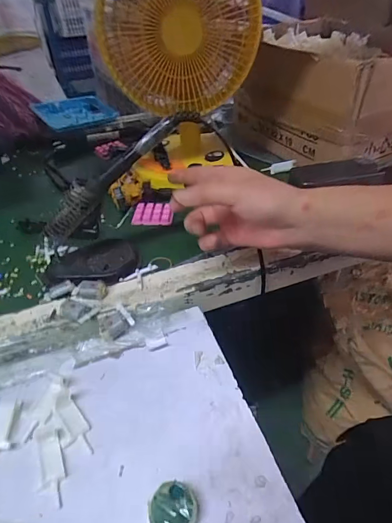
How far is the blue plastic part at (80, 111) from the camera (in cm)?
82.0
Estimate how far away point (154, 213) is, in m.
0.532
